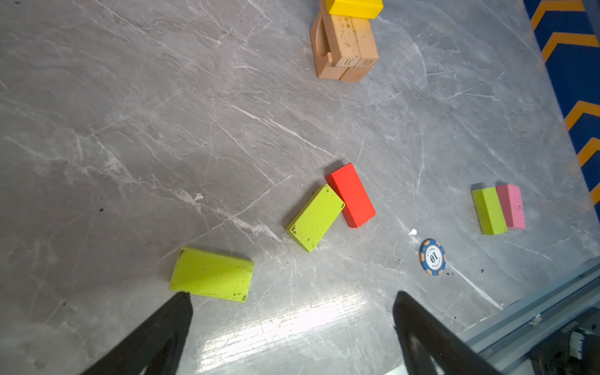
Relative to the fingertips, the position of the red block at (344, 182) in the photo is higher.
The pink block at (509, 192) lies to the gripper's right.
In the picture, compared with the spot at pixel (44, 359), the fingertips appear higher.
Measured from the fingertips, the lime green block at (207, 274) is 10.2 cm away.
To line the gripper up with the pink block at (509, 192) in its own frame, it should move 32.6 cm to the right and 6.3 cm down.
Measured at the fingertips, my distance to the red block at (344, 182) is 15.2 cm.
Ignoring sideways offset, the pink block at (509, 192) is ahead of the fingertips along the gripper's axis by 20.9 cm.
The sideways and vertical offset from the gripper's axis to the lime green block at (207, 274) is 6.7 cm to the left and 4.9 cm down.
